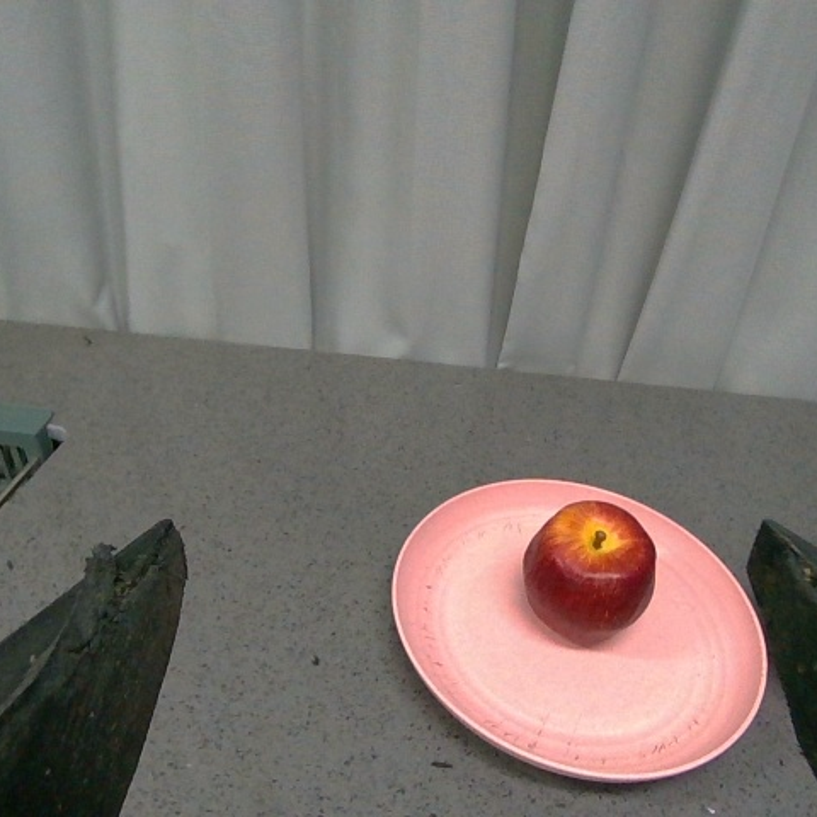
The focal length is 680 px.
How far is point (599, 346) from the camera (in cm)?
70.5
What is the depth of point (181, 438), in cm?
59.8
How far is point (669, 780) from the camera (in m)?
0.359
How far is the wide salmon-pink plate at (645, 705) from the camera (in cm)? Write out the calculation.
Physical span ≈ 22.3 cm
Opposite edges: (402, 549), (756, 711)
Span in the image = √((756 − 402)² + (711 − 549)²) = 389 px
Distance from the camera = focal length × physical span ÷ span in the image = 680 × 22.3 ÷ 389 = 39.0 cm
